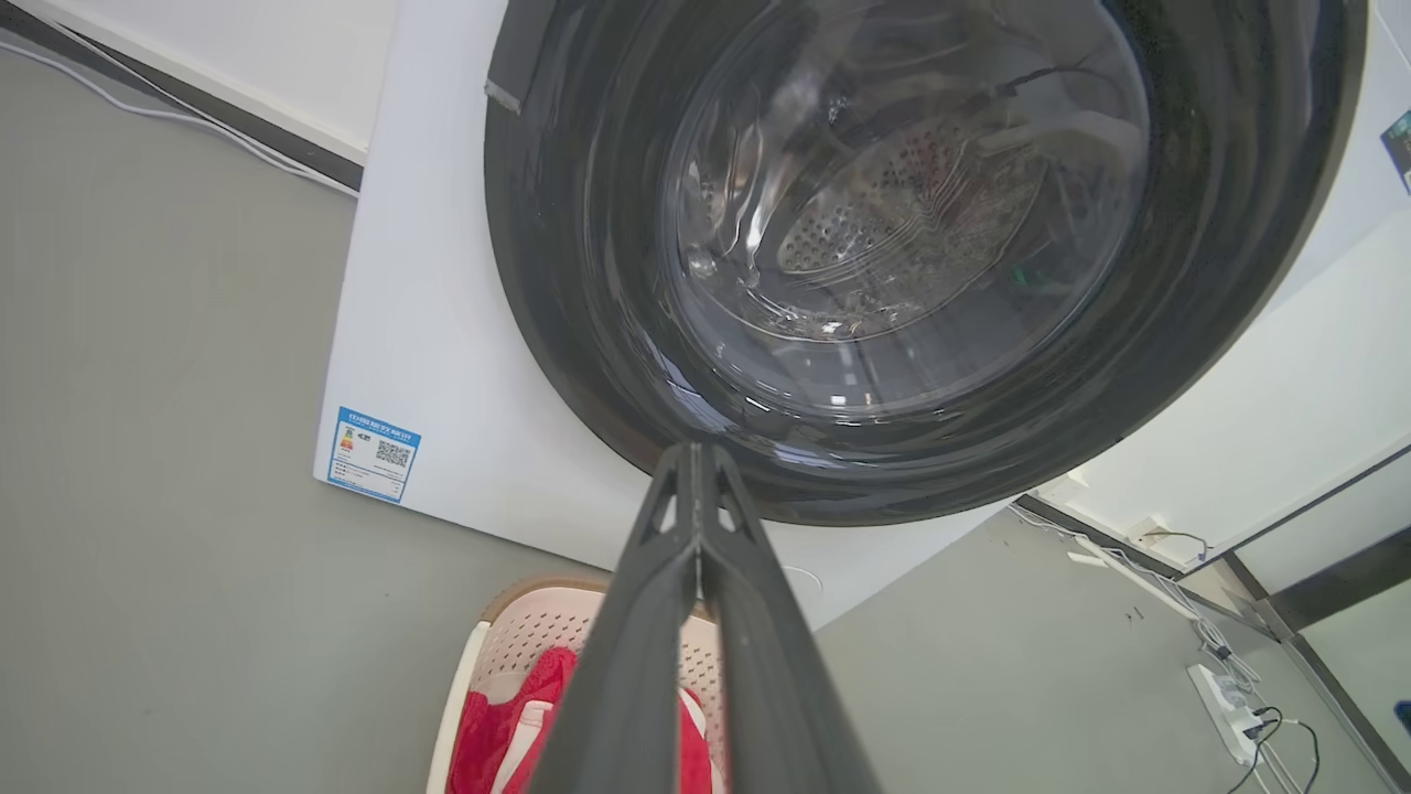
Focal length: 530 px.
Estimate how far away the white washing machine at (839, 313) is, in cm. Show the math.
Physical size ≈ 60.7 cm
Endpoints: (338, 313), (1255, 313)
Size in pixels = 1255 - 338 = 917 px
Distance from the camera = focal length × physical size / size in pixels = 530 × 60.7 / 917 = 35.1 cm
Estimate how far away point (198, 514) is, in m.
0.412
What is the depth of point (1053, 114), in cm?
29.8
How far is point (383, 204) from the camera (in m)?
0.321
